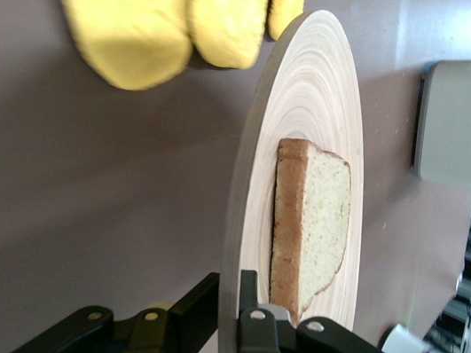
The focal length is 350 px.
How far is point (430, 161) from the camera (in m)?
0.686
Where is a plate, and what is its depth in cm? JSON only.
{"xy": [317, 90], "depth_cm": 25.1}
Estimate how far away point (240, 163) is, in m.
0.140
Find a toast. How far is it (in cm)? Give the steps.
Position in the image: (317, 223)
Endpoints: (304, 311), (316, 146)
Span in the image = √((316 - 304)² + (311 - 146)²) = 165 px
Physical span ≈ 11.0 cm
Distance = focal length × physical span / span in the image = 350 × 11.0 / 165 = 23.3 cm
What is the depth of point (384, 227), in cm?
69.2
